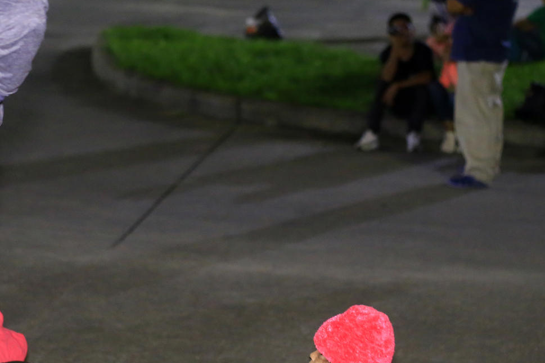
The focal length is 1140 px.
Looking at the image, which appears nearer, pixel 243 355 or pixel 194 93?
pixel 243 355

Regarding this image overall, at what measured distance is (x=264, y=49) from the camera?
485 inches

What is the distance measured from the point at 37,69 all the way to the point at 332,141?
424cm

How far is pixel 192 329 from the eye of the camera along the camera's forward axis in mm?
5199

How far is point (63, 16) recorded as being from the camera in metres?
15.8

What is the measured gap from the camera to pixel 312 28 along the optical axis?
15.4 meters

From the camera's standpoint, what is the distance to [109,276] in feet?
19.3

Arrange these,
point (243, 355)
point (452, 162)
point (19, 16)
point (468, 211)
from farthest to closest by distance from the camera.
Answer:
point (452, 162) → point (468, 211) → point (243, 355) → point (19, 16)

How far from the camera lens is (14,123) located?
9577 millimetres

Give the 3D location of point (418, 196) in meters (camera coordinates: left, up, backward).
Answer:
(-0.98, -0.10, -7.72)

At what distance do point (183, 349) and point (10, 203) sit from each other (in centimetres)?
264

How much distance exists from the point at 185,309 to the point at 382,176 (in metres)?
3.09

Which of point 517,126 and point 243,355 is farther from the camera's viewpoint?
point 517,126

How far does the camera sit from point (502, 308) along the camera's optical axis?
5608 millimetres

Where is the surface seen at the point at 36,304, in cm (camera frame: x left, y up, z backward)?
(114, -59, -546)

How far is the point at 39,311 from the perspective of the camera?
5380 mm

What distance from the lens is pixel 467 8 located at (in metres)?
7.70

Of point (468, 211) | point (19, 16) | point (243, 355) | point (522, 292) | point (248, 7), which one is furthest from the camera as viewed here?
point (248, 7)

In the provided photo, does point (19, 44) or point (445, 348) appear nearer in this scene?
point (19, 44)

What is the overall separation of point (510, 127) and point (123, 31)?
557 cm

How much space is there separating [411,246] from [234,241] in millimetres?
1023

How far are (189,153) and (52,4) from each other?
8.97 m

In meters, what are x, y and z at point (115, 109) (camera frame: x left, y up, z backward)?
(1.43, 0.66, -10.26)
